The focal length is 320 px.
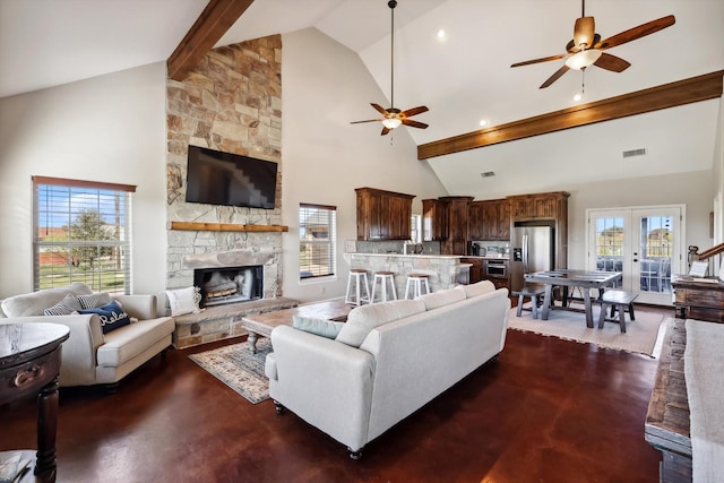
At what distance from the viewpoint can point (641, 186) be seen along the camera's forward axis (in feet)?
22.4

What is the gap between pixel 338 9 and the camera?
5.58 metres

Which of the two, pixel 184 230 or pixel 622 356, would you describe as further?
pixel 184 230

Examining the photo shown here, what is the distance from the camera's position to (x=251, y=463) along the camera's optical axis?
201 centimetres

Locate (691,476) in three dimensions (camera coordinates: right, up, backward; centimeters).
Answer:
(84, -60, -83)

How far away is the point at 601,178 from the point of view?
723 centimetres

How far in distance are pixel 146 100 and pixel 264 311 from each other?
330cm

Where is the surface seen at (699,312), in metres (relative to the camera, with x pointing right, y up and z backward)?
(3.46, -0.73, -3.30)

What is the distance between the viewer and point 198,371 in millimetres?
3402

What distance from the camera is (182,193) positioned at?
4.56m

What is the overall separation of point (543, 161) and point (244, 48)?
6.59 m

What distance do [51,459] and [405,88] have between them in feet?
25.1

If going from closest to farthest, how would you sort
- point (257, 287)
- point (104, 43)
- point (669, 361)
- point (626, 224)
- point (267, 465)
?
point (669, 361)
point (267, 465)
point (104, 43)
point (257, 287)
point (626, 224)

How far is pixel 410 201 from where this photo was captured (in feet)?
26.1

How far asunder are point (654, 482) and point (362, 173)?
6.28 m

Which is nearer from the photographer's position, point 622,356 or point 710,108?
point 622,356

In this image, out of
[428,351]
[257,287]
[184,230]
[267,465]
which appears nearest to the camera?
[267,465]

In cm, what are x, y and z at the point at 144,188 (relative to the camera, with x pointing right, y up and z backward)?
(-289, 70, -427)

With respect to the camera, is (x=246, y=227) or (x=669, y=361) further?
(x=246, y=227)

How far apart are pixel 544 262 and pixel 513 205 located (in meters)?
1.59

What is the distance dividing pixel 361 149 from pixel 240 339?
4624 mm

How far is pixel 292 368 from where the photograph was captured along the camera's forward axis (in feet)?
7.60

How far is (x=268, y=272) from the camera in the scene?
5.49m
